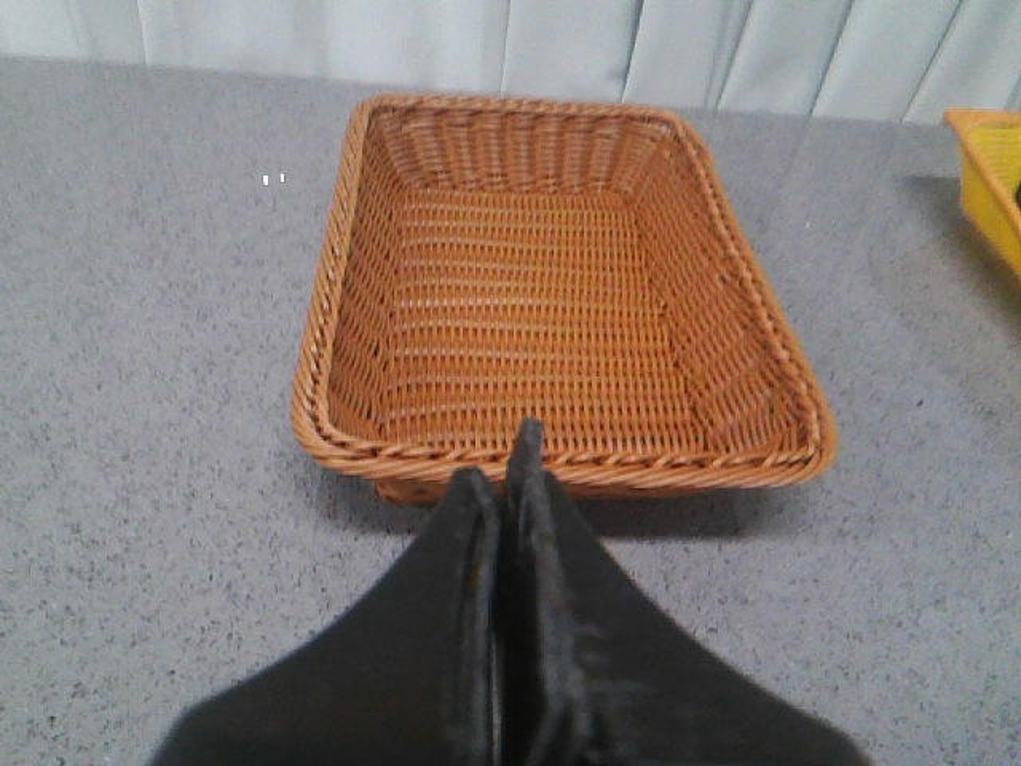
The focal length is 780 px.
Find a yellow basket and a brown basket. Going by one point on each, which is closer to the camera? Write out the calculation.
Yellow basket: at (991, 134), depth ≈ 60.5 cm
Brown basket: at (540, 259), depth ≈ 52.0 cm
Depths: 52.0 < 60.5
Closer to the camera: brown basket
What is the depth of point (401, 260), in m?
0.505
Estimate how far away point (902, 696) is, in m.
0.335
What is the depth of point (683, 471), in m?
0.328
